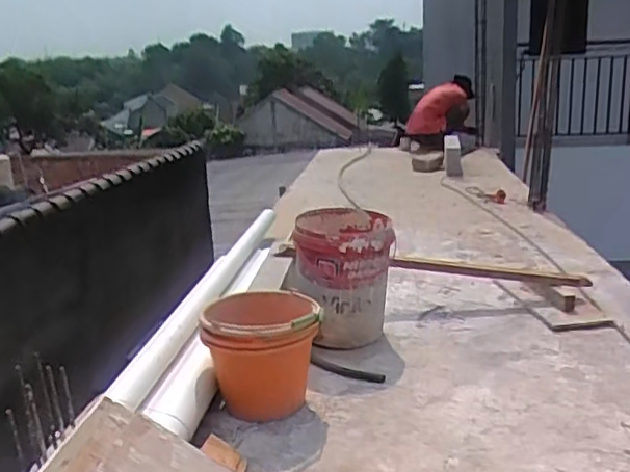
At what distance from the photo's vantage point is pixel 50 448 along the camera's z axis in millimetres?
1495

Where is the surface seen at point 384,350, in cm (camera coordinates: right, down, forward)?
(21.6, 36.0, 201.7)

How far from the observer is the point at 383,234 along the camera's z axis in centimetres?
208.8

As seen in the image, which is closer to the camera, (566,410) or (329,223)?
(566,410)

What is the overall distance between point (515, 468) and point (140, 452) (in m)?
0.790

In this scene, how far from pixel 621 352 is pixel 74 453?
4.873 feet

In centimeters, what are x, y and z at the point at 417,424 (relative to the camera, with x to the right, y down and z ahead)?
(25.3, 46.6, 159.3)

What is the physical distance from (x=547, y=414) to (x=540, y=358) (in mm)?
336

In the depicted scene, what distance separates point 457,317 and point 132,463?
4.508ft

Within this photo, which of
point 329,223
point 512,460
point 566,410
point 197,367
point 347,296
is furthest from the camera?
point 329,223

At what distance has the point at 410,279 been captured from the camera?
2.583 m

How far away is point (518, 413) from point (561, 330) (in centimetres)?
56.5

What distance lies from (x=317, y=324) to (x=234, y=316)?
27.1 centimetres

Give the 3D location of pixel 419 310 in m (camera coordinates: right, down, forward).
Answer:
(0.387, 0.276, 2.389)

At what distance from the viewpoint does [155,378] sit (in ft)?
6.108

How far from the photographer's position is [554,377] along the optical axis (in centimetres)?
178.7

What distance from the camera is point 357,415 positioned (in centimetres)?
167.2

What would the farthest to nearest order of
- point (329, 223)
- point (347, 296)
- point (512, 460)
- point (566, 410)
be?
point (329, 223) > point (347, 296) > point (566, 410) > point (512, 460)

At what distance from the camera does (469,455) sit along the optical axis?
57.27 inches

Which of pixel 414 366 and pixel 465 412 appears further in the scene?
pixel 414 366

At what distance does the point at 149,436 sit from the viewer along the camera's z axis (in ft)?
4.183

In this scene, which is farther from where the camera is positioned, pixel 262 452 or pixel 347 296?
pixel 347 296

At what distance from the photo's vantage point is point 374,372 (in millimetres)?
1873
